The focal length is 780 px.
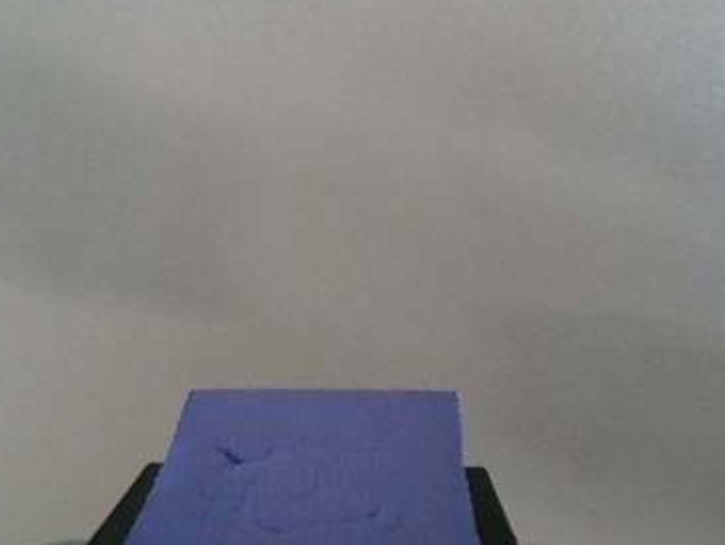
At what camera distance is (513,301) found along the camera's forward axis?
32.5 cm

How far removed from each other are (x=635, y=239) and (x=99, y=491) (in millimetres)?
268

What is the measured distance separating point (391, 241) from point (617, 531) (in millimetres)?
179

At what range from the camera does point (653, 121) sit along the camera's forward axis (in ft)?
0.967

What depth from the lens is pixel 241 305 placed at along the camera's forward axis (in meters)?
0.330

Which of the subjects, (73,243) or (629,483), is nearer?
(73,243)

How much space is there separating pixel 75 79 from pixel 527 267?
0.639 feet

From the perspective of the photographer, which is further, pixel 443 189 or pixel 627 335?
pixel 627 335

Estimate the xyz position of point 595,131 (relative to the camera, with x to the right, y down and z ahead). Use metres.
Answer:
(0.090, -0.055, 0.297)

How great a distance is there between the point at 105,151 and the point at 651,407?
0.256 meters

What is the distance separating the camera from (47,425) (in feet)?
1.170

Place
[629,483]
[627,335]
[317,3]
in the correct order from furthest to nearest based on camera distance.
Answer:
[629,483], [627,335], [317,3]

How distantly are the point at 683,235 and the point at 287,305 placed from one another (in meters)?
0.165

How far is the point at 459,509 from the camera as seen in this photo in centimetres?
13.0

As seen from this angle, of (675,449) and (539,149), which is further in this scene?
(675,449)

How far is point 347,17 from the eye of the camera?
0.933 feet

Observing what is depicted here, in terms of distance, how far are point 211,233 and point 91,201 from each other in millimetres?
50

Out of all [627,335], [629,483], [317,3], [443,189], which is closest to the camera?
[317,3]

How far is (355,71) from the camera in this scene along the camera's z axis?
29.2 centimetres

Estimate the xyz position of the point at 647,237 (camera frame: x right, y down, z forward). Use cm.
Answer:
(11.5, -1.4, 31.3)

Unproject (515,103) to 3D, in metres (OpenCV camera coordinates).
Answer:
(0.059, -0.065, 0.294)

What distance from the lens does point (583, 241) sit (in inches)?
12.36

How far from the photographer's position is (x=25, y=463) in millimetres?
365
